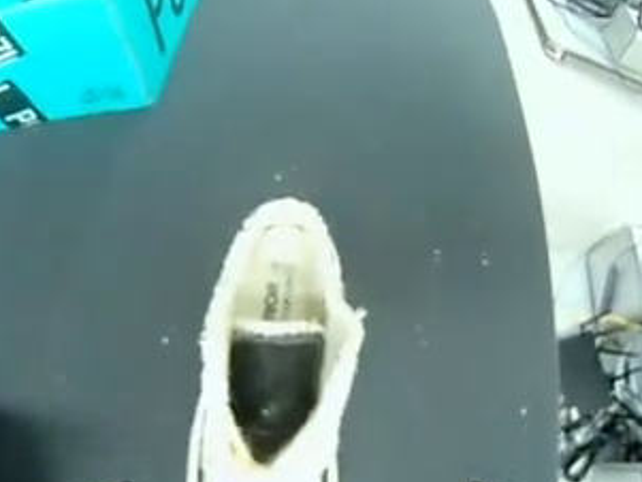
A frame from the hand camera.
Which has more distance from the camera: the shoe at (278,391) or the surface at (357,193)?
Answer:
The farther one is the surface at (357,193).
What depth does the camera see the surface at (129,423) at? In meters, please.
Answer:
Maybe 0.288 meters.
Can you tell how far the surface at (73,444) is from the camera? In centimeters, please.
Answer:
Roughly 27.7 centimeters.
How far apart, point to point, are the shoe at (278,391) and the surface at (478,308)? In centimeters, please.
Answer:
Roughly 18.8 centimeters in a straight line.
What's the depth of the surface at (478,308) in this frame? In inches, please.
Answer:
Estimated at 13.6 inches.
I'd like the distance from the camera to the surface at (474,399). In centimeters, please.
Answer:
I'd say 31.3 centimeters.
